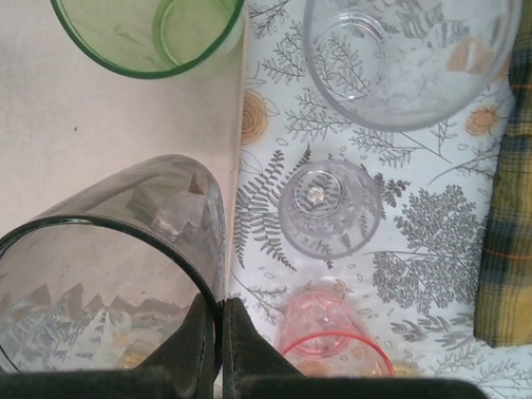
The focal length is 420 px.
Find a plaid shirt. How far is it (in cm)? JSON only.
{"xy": [518, 300], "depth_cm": 31.3}
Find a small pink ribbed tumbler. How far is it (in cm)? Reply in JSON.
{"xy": [320, 316], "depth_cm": 31.3}
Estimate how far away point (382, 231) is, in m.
0.33
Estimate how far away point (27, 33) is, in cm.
30.3
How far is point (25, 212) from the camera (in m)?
0.35
